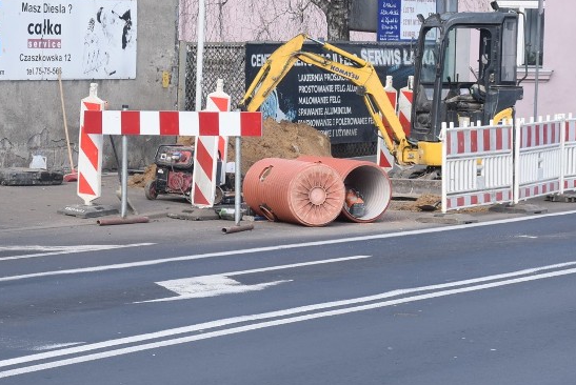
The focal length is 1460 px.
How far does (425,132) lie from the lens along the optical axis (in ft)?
70.1

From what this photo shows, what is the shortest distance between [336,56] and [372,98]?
13.5 ft

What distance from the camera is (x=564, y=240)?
646 inches

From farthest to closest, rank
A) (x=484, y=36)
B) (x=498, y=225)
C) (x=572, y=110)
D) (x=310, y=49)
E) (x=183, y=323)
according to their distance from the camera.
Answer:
(x=572, y=110) → (x=310, y=49) → (x=484, y=36) → (x=498, y=225) → (x=183, y=323)

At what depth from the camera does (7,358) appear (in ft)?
32.3

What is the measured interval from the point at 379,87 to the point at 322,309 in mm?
9290

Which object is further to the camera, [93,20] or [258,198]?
[93,20]

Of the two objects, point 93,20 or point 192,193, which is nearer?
point 192,193

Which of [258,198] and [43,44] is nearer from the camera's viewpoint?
[258,198]

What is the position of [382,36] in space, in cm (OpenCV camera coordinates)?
(185, -305, 2860)

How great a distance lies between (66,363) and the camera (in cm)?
972

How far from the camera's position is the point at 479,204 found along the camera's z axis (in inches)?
757

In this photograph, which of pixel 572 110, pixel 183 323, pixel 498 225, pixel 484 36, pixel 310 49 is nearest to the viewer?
pixel 183 323

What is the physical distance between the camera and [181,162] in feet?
63.4

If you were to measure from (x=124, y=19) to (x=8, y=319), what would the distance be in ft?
39.9

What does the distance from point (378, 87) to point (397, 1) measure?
8.36 metres

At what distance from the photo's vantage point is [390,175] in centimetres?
2074

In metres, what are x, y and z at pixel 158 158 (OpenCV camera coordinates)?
(-1.74, -0.46, 19.69)

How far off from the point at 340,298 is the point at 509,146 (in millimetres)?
7949

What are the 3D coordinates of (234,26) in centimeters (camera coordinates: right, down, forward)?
(-142, -440, 3895)

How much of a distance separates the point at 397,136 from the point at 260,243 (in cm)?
534

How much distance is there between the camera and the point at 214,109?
18.8 metres

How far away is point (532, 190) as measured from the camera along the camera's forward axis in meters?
20.2
